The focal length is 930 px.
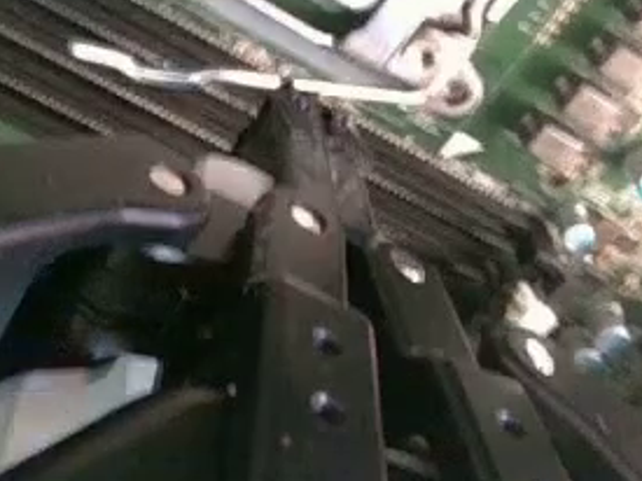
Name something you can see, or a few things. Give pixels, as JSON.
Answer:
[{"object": "thin wire locking lever", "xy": [169, 73]}]

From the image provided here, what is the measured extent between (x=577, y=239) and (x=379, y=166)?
0.148ft

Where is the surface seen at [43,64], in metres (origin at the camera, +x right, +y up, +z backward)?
(-0.056, 0.035, -0.180)

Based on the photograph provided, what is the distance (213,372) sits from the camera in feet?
0.320

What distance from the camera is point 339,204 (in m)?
0.133

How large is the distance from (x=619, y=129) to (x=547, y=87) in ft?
0.061

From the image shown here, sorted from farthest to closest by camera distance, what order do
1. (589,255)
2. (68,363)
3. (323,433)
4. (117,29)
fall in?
(589,255), (117,29), (68,363), (323,433)

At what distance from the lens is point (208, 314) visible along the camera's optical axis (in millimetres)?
113

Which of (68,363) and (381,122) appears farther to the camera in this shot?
(381,122)

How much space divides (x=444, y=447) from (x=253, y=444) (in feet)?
0.086

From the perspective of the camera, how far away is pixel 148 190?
105 mm

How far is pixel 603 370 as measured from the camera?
0.779ft

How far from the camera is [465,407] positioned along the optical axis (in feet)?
0.314

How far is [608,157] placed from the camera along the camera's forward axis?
0.660 feet

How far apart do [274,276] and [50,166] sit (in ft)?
0.089

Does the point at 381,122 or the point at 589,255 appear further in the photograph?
the point at 589,255

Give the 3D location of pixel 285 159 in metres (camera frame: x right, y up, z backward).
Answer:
(-0.005, 0.012, -0.137)

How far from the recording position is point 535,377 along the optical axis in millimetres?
115
